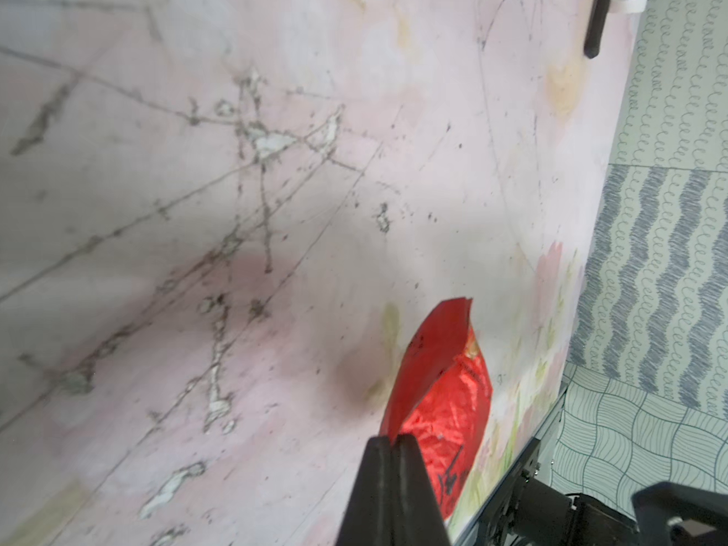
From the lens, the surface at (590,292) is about 67 cm away.
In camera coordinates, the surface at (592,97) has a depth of 39 cm.
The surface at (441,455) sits 11 cm from the camera.
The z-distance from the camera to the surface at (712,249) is 55 cm.
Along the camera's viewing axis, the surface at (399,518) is 7 cm out.
